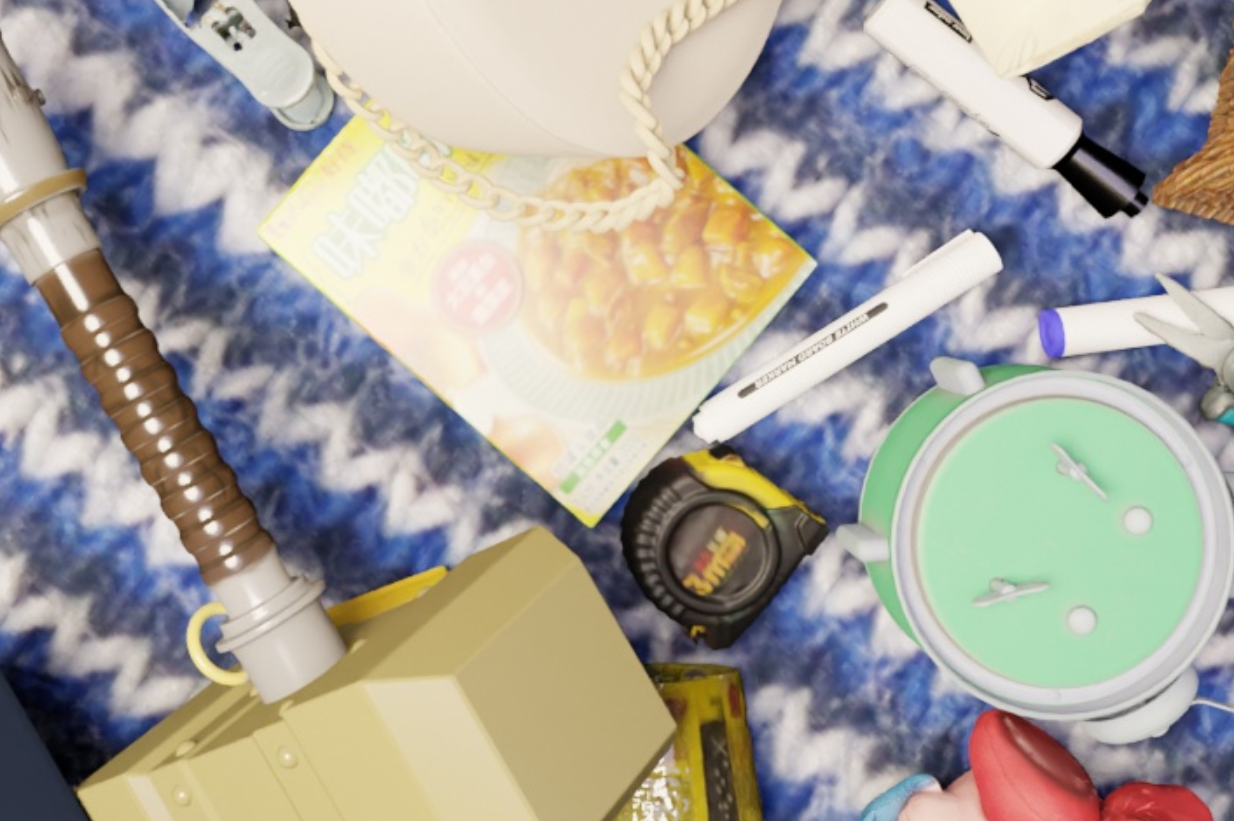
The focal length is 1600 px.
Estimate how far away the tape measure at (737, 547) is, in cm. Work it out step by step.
Edge pixels: (640, 480), (776, 595)
True size ≈ 6.7 cm
Size in pixels = sqrt((776 - 640)^2 + (595 - 480)^2) = 178 px
Distance from the camera = focal length * true size / size in pixels = 1600 * 6.7 / 178 = 60.2 cm
